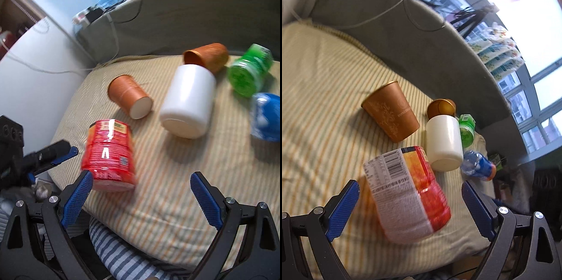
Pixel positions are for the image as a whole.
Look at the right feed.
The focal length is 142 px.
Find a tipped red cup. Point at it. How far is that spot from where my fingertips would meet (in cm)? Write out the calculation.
Where the fingertips would meet: at (410, 179), depth ≈ 13.1 cm
Tipped red cup: at (392, 113), depth ≈ 19.9 cm
Ahead = object depth − fingertip depth = 19.9 − 13.1 = 6.8 cm
Right of the fingertips ≈ -2.5 cm
Down from the fingertips ≈ -7.7 cm
Distance = √(ahead² + right² + down²) = √(6.8² + (-2.5)² + (-7.7)²) = 10.6 cm
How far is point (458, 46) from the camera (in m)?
0.32
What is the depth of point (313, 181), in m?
0.13
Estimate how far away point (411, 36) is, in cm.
29.7
